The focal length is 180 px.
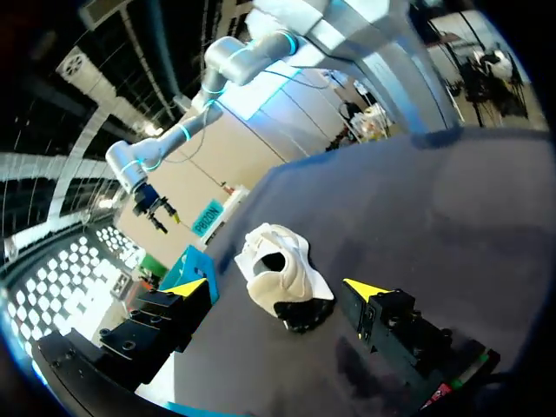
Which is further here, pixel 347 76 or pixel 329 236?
pixel 347 76

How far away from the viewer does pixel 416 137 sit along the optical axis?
305mm

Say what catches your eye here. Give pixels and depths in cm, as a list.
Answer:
- shoe (282, 274): 22.6 cm

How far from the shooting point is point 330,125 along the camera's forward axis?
8.384 feet

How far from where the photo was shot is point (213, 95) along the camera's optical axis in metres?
0.636

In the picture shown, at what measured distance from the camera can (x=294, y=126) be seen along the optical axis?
94.53 inches

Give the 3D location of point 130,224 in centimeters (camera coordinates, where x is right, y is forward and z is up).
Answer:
(-220.4, 213.6, -17.7)

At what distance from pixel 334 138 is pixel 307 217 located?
8.545 feet

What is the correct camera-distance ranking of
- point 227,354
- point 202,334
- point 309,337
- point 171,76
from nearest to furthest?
point 309,337
point 227,354
point 202,334
point 171,76

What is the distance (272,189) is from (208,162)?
5.454 feet

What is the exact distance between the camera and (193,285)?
0.313 feet

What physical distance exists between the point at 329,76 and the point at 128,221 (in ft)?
12.762

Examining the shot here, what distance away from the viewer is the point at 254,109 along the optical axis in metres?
1.839

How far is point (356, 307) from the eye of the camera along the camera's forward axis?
8.5cm

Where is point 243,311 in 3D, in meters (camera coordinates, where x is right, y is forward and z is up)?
(-0.078, 0.388, -0.235)

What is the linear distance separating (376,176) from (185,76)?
613.3 cm

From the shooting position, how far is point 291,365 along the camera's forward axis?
20.4cm

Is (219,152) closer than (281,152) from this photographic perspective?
Yes
